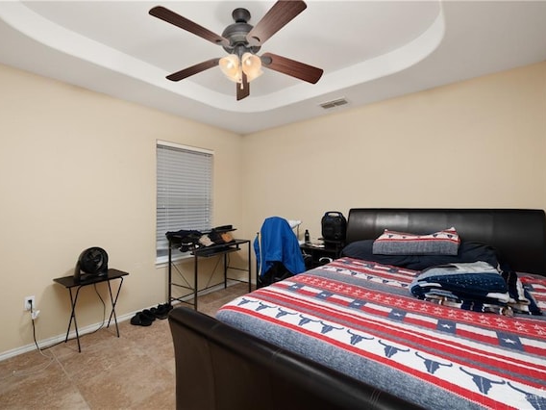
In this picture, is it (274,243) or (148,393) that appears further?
(274,243)

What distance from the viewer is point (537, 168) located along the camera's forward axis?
2.29 metres

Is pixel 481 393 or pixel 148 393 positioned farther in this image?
pixel 148 393

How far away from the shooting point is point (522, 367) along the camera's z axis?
2.84ft

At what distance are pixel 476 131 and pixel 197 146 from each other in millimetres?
3226

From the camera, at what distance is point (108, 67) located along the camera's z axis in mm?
2258

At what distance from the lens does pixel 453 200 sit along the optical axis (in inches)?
104

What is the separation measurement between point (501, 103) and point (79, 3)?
3498 mm

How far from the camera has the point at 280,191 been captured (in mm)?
3956

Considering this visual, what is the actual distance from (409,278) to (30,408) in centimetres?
268

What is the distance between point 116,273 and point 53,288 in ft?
1.75

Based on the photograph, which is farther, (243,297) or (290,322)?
(243,297)

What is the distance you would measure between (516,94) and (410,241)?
1.58m

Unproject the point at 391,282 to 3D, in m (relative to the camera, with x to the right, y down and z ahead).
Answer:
(0.82, 0.54, 1.85)

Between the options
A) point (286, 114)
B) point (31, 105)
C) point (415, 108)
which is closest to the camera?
point (31, 105)

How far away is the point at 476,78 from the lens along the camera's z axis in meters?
2.53

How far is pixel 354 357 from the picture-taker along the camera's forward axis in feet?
3.02

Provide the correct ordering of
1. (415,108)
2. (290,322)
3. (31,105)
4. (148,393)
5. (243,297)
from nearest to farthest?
1. (290,322)
2. (243,297)
3. (148,393)
4. (31,105)
5. (415,108)

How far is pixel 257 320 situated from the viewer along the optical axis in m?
1.21

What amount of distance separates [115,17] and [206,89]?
4.00 ft

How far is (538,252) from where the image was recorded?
2.13 m

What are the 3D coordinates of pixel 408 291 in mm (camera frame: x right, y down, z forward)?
(847, 542, 1676)

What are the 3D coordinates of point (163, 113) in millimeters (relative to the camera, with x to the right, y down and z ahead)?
(-1399, -1172, 3300)
